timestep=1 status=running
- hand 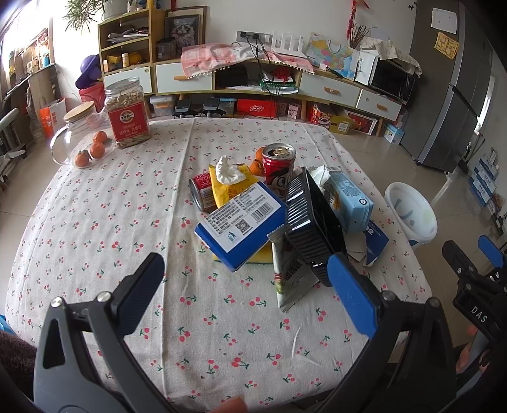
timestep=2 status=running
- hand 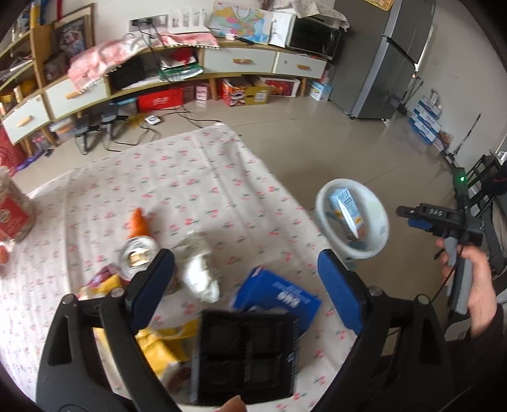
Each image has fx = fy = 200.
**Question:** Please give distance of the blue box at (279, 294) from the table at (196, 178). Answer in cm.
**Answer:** The distance separating the blue box at (279, 294) and the table at (196, 178) is roughly 22.9 centimetres.

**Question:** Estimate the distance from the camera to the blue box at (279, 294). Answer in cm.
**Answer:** The blue box at (279, 294) lies at roughly 21.5 centimetres from the camera.

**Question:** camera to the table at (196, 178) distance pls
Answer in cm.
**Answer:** From the lens, the table at (196, 178) is about 32.9 centimetres away.

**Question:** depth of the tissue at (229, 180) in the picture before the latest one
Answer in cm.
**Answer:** Relative to the camera, the tissue at (229, 180) in the picture before the latest one sits at a depth of 23.1 centimetres.

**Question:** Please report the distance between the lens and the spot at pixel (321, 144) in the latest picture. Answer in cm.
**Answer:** The distance from the camera to the spot at pixel (321, 144) in the latest picture is 101.8 centimetres.

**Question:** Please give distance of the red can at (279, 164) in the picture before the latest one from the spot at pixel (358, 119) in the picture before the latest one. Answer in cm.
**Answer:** Measured point to point, the red can at (279, 164) in the picture before the latest one and the spot at pixel (358, 119) in the picture before the latest one are 145.1 centimetres apart.

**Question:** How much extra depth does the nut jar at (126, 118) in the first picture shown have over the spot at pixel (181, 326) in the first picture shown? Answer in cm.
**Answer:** The difference in camera distance, the nut jar at (126, 118) in the first picture shown minus the spot at pixel (181, 326) in the first picture shown, is 16.8 centimetres.

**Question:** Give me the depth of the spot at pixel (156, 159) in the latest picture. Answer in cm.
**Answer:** Seen from the camera, the spot at pixel (156, 159) in the latest picture lies at a depth of 34.3 centimetres.

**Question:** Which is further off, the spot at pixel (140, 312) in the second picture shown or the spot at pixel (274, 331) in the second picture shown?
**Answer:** As for the spot at pixel (140, 312) in the second picture shown and the spot at pixel (274, 331) in the second picture shown, the farther away is the spot at pixel (274, 331) in the second picture shown.

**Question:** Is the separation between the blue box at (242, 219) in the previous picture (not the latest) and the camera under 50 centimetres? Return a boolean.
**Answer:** True

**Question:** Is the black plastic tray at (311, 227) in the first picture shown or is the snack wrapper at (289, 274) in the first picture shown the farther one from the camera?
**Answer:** Comparing the snack wrapper at (289, 274) in the first picture shown and the black plastic tray at (311, 227) in the first picture shown, the more distant object is the snack wrapper.

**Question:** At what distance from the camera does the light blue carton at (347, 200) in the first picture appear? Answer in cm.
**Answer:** The z-distance from the camera to the light blue carton at (347, 200) in the first picture is 22.8 centimetres.

